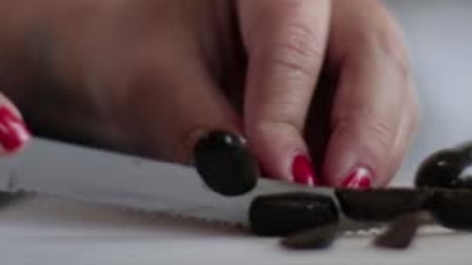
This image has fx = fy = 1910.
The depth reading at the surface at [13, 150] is 517 millimetres.
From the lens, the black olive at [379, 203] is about 499 millimetres away.
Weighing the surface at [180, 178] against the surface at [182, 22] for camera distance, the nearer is the surface at [180, 178].
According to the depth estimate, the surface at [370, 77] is 579 millimetres from the camera.
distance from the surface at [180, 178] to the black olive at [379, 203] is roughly 58 millimetres
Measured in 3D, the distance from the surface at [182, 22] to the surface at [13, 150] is 137 millimetres.
